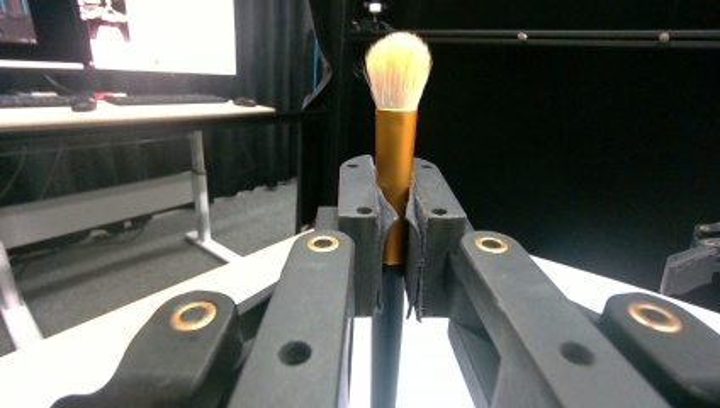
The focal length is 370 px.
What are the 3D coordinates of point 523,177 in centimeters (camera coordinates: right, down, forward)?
(48.0, -7.8, 107.6)

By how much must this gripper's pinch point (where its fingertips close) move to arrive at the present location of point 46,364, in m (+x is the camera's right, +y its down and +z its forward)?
(-0.294, 0.153, 0.230)

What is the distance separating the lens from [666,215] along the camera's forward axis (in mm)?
885

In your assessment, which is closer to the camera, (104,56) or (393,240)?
(393,240)

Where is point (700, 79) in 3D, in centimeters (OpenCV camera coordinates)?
(75.9, -27.9, 81.6)

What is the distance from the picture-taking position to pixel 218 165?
2.33 meters

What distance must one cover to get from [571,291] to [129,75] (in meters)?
1.76

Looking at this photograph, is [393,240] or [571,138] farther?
[571,138]

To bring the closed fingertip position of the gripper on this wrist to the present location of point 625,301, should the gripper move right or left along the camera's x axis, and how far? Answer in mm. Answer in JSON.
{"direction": "right", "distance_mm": 40}

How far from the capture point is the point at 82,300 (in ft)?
4.66

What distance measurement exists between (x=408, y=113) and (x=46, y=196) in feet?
6.58

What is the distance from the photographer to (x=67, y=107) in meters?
1.17

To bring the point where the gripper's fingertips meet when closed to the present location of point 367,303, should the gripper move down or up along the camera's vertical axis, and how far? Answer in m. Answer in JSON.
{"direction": "down", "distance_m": 0.029}

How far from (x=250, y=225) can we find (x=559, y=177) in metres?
1.65

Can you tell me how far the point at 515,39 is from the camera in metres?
1.01

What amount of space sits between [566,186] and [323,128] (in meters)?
0.93

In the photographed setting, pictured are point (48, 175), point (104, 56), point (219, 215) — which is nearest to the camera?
point (104, 56)

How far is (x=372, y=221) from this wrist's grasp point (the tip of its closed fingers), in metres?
0.03

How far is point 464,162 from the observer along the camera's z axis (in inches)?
47.06

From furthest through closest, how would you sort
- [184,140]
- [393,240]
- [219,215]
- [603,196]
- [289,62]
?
1. [289,62]
2. [219,215]
3. [184,140]
4. [603,196]
5. [393,240]

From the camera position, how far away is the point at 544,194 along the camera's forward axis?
1.05 m

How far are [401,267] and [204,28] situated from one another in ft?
5.76

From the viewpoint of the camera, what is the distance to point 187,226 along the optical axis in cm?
207.7

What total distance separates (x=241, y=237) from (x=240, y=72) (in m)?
0.99

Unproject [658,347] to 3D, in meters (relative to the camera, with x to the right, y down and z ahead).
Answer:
(0.044, 0.021, 0.053)

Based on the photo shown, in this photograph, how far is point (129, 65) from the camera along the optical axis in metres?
1.38

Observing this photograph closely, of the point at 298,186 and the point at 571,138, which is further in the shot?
the point at 298,186
